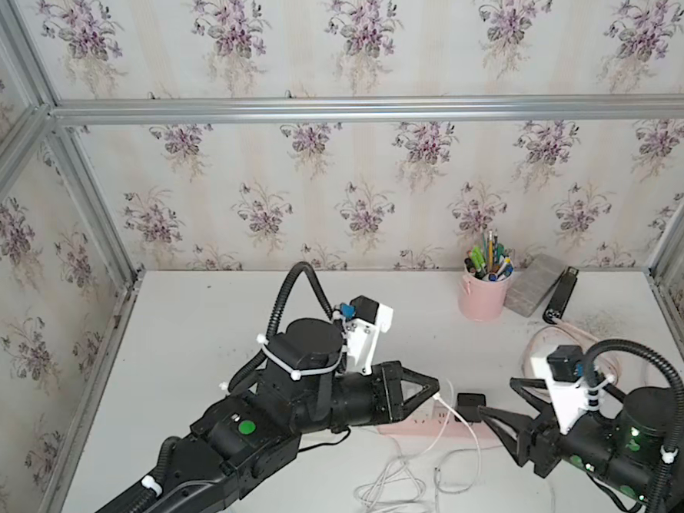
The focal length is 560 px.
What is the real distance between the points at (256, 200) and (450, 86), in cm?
43.1
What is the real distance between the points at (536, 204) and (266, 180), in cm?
54.3
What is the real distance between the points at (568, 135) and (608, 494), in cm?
69.7
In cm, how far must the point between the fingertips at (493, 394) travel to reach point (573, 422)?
11.1
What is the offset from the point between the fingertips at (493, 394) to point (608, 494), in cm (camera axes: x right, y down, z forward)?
10.8, 9.8, -8.1
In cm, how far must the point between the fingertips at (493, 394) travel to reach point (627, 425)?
19.0
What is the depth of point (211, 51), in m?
0.908
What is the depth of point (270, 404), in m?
0.547
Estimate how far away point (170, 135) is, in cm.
101.5
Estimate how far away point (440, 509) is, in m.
0.892
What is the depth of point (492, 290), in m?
1.078
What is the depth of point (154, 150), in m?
1.037
